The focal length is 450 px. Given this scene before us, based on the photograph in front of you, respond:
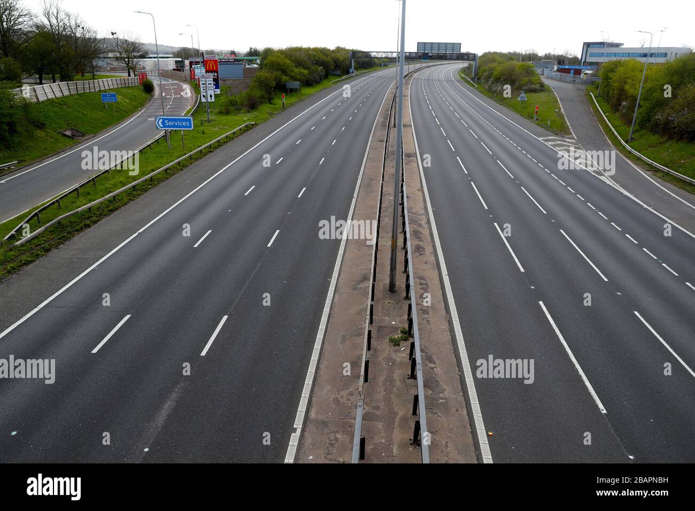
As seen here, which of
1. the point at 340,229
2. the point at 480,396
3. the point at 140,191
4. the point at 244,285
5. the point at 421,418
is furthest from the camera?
the point at 140,191

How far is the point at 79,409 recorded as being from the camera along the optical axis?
32.7 feet

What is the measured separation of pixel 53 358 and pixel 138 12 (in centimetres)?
2976

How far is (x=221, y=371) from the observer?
37.0 feet

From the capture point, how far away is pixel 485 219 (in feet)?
71.0

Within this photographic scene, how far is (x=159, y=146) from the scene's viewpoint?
119 feet

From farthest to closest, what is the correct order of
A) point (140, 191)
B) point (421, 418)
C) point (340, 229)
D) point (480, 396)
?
1. point (140, 191)
2. point (340, 229)
3. point (480, 396)
4. point (421, 418)

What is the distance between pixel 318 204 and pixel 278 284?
8606 millimetres

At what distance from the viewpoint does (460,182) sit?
27.5 m

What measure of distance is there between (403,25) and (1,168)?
3017 cm

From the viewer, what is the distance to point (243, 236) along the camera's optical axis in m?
19.4

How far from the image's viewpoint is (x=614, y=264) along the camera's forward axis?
17.4 metres

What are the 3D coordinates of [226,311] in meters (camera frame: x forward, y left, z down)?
(13.89, 3.73, 1.72)

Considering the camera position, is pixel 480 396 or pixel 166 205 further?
pixel 166 205

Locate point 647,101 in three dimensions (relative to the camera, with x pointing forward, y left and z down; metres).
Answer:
(38.38, -25.57, -13.09)

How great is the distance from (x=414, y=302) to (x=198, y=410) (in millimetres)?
6153

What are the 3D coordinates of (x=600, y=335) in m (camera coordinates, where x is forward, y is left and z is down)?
(12.99, -7.30, 2.32)

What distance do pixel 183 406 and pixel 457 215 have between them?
1607cm

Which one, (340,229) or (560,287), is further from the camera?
(340,229)

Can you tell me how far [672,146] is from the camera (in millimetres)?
33625

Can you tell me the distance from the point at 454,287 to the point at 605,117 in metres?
40.4

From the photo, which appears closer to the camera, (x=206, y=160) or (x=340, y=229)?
(x=340, y=229)
